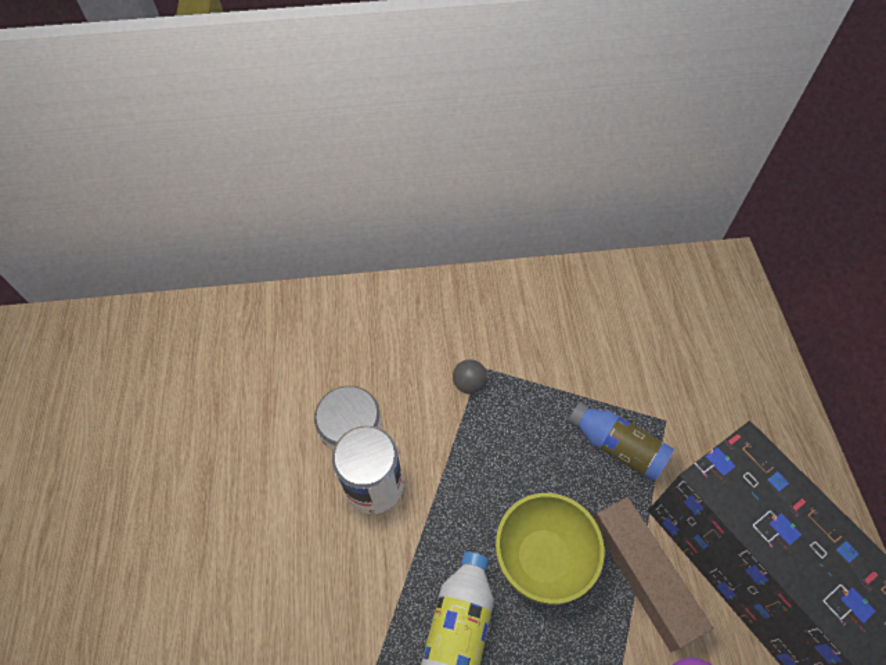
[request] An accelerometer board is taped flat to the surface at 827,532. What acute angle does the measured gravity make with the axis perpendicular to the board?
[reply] 0 deg
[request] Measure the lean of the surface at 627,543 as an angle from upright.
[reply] 89 deg
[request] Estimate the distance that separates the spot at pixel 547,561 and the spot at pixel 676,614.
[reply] 149 millimetres
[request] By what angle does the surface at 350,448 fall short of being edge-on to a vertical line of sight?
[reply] 90 deg
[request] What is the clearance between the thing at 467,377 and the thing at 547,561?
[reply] 161 millimetres
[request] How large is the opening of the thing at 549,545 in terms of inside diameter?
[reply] 112 millimetres
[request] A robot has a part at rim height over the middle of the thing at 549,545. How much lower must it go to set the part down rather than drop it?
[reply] 51 millimetres
